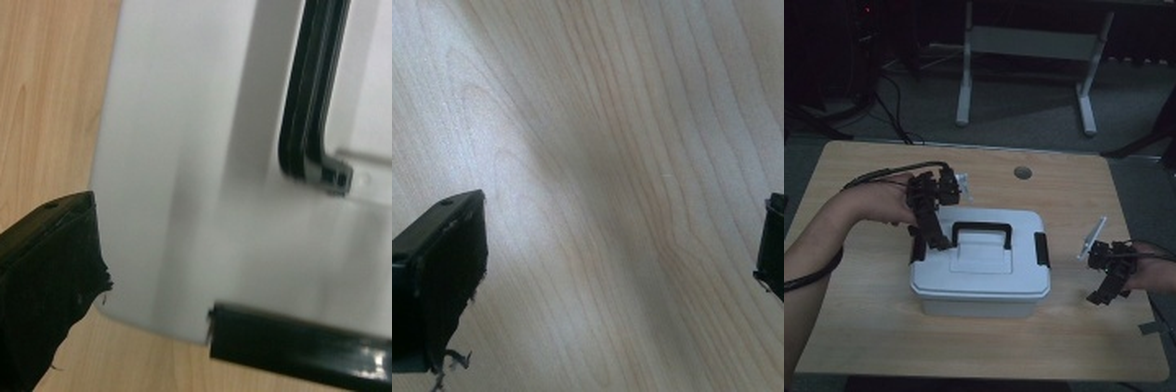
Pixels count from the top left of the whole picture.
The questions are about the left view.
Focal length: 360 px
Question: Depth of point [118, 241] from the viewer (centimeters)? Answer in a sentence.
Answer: Seen from the camera, point [118, 241] lies at a depth of 13.7 cm.

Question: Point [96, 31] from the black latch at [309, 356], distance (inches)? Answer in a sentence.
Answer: A straight line from point [96, 31] to the black latch at [309, 356] would be 10.5 in long.

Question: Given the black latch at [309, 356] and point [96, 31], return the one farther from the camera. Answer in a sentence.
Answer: Of the black latch at [309, 356] and point [96, 31], the one sitting further away is point [96, 31].

